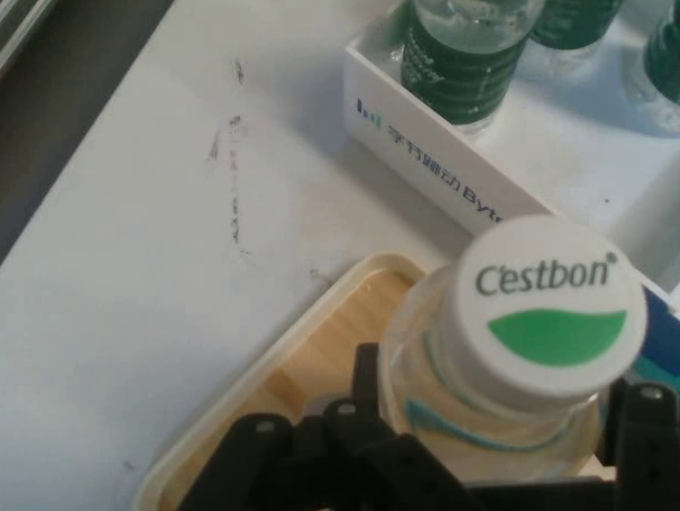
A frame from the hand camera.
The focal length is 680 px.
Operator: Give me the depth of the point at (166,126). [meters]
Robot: The camera is 0.416 meters from the point at (166,126).
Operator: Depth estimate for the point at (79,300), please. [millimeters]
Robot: Depth: 378 millimeters.
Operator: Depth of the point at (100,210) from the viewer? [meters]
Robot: Approximately 0.397 meters.
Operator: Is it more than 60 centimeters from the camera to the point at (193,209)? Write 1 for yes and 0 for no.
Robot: 0
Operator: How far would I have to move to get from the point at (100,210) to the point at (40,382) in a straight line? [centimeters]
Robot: approx 10.1 centimeters
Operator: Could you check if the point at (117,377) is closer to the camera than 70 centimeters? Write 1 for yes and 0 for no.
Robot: 1
